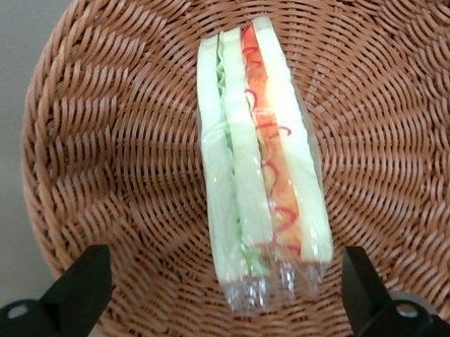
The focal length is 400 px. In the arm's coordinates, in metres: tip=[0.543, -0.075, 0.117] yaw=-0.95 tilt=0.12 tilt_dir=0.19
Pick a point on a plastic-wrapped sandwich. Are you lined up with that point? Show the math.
Plastic-wrapped sandwich: at (268, 217)
Spot straight below the gripper: (229, 252)
Error right in the image ≈ 0.016 m
Error up in the image ≈ 0.017 m
Image right, in the arm's axes = (cos(yaw), sin(yaw)) = (cos(-0.95), sin(-0.95)) = (0.582, -0.813)
Image up, in the arm's axes = (-sin(yaw), cos(yaw)) = (0.813, 0.582)
Move = error right × image right + error up × image up = 0.016 × (0.582, -0.813) + 0.017 × (0.813, 0.582) = (0.023, -0.003) m
Target = tip + move = (0.543, -0.075) + (0.023, -0.003) = (0.566, -0.078) m
Length of the move = √(0.023² + (-0.003)²) = 0.023 m
Lined up (within 0.02 m)? 0.023 ≥ 0.02, so no
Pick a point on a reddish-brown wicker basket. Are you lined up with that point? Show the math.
Reddish-brown wicker basket: at (401, 57)
Spot straight below the gripper: (229, 252)
Error right in the image ≈ 0.117 m
Error up in the image ≈ 0.092 m
Image right, in the arm's axes = (cos(yaw), sin(yaw)) = (cos(-0.95), sin(-0.95)) = (0.582, -0.813)
Image up, in the arm's axes = (-sin(yaw), cos(yaw)) = (0.813, 0.582)
Move = error right × image right + error up × image up = 0.117 × (0.582, -0.813) + 0.092 × (0.813, 0.582) = (0.143, -0.042) m
Target = tip + move = (0.543, -0.075) + (0.143, -0.042) = (0.686, -0.117) m
Length of the move = √(0.143² + (-0.042)²) = 0.149 m
Lined up (within 0.02 m)? 0.149 ≥ 0.02, so no
